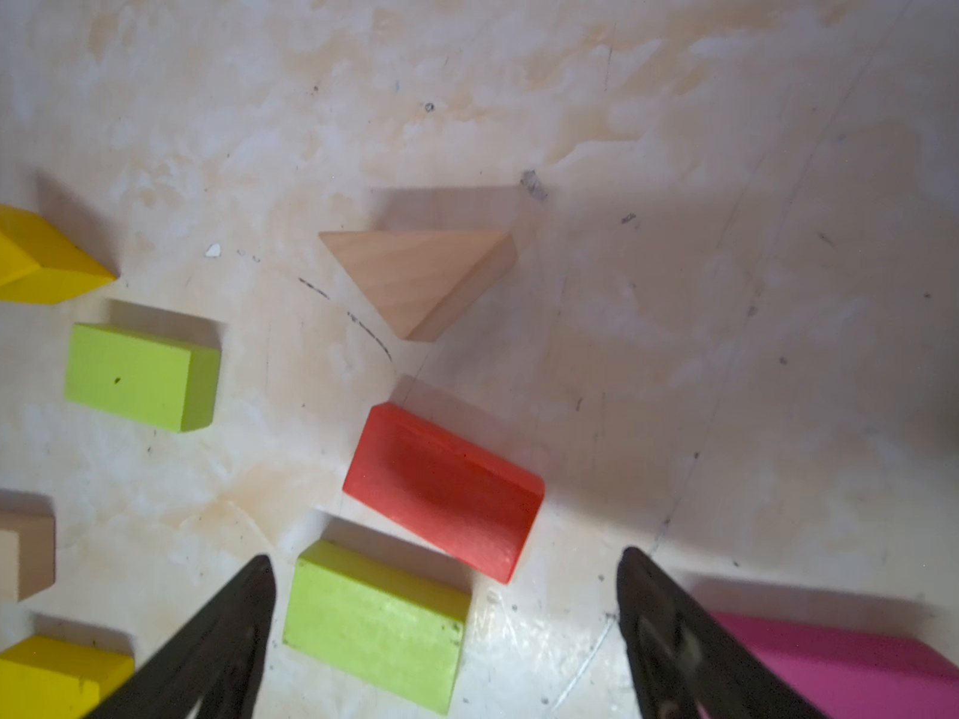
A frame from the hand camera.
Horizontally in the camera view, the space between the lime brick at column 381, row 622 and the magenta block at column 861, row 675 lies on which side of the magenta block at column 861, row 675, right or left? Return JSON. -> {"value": "left"}
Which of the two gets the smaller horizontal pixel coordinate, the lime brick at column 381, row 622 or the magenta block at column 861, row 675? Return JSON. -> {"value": "the lime brick"}
